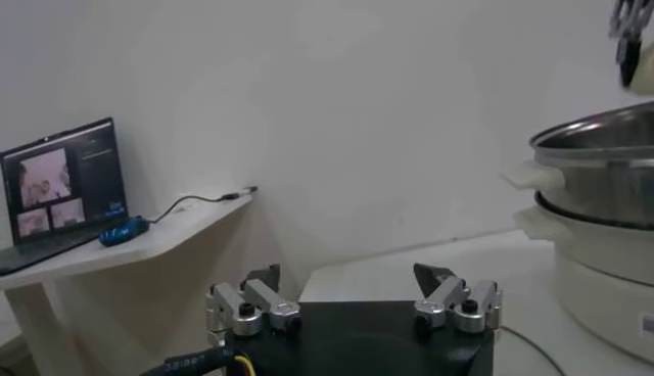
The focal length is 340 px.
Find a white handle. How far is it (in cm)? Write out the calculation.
Location: (534, 177)
Endpoints: (503, 173), (563, 176)
Apparent size = √((563 − 503)² + (176 − 173)²) = 60 px
Actual size ≈ 6.5 cm
Distance from the camera = focal length × actual size ÷ apparent size = 340 × 6.5 ÷ 60 = 36.8 cm
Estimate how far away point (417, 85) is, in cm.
66.8
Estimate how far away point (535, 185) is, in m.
0.36
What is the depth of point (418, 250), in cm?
71.8
